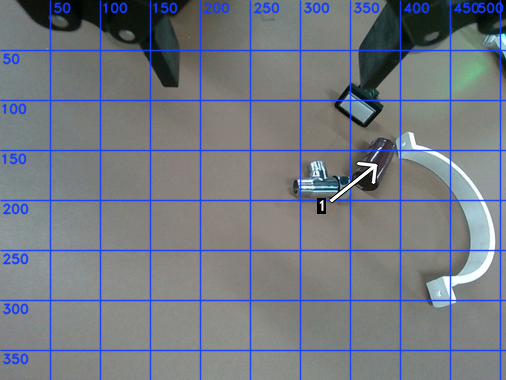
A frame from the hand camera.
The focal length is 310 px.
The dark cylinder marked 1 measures 2.7 cm across.
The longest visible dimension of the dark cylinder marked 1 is 6.6 cm.
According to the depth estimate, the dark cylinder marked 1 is 33.3 cm from the camera.
